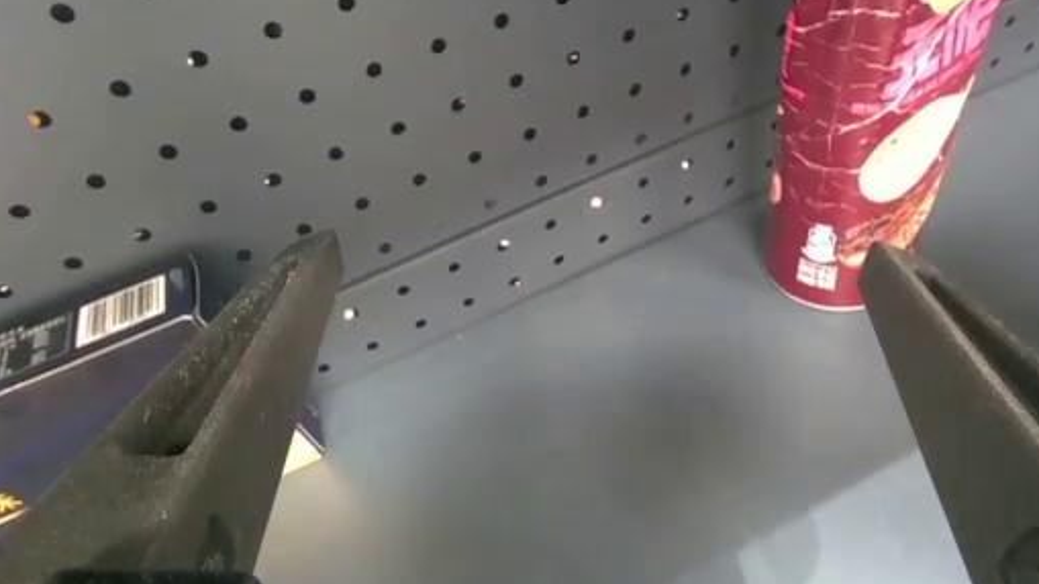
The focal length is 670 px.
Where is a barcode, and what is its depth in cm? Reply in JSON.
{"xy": [113, 313], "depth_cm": 22.8}
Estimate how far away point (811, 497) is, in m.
0.25
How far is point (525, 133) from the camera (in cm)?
27.8
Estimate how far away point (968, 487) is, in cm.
9.4
